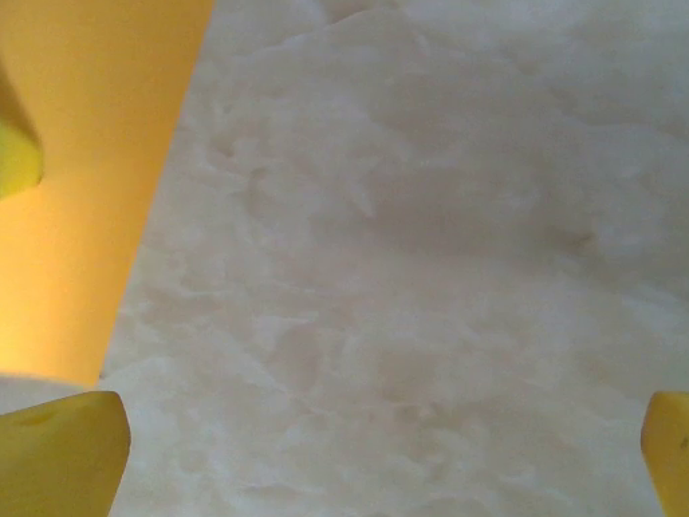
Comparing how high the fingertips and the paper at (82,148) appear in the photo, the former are lower.
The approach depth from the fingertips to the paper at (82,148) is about 14.8 cm.
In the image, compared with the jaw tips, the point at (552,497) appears lower.
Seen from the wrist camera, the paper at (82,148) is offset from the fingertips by 12.9 cm left.
